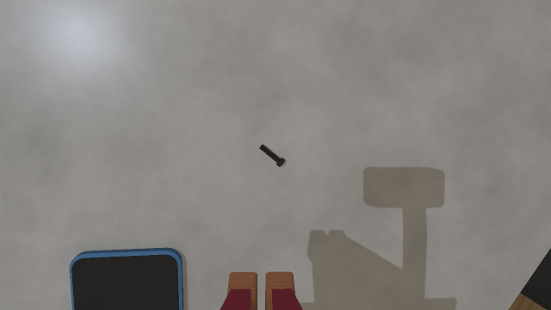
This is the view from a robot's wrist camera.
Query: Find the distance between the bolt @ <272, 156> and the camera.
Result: 243 mm.
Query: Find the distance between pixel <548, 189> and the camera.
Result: 275 mm.
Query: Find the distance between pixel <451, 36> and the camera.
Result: 251 mm.
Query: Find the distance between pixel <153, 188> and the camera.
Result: 241 mm.
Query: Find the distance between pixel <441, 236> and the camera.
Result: 270 mm.
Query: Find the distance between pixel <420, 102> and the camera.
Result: 255 mm.
